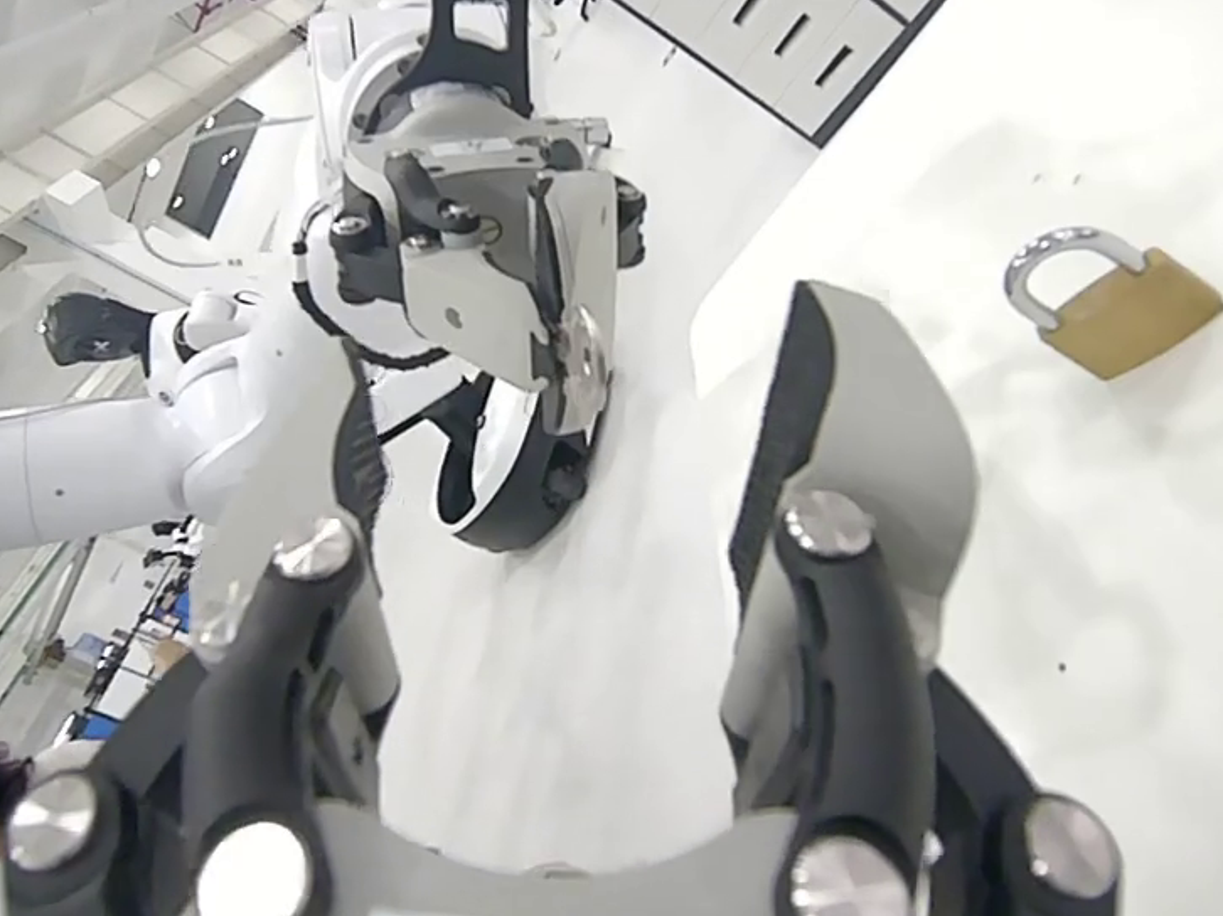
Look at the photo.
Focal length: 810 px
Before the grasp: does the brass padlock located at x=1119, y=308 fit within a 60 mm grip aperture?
Yep.

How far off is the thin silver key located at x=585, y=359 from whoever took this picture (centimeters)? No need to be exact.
18

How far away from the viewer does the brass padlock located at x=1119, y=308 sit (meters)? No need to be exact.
0.25

